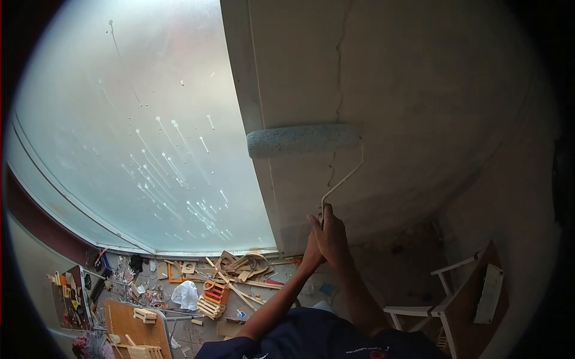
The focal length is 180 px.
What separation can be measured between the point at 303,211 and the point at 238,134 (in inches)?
14.90

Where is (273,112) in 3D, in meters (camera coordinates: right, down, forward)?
(-0.026, -0.134, 0.342)

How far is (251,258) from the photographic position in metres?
1.383

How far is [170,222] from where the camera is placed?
860mm

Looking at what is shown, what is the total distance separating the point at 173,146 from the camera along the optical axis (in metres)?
0.448

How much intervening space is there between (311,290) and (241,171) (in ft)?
3.934

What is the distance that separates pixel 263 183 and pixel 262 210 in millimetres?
309

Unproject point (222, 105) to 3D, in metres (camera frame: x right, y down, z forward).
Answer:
(-0.146, -0.172, 0.376)

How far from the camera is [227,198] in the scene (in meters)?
0.721

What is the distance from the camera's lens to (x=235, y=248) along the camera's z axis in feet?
4.604

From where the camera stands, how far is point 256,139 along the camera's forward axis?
337 mm

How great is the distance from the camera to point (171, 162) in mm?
495

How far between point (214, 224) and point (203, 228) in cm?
11.1

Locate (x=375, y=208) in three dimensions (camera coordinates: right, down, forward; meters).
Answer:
(0.473, 0.150, 0.886)

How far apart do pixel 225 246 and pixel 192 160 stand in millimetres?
1036

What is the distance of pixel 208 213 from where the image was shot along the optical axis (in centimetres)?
80.8

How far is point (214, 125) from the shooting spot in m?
0.417
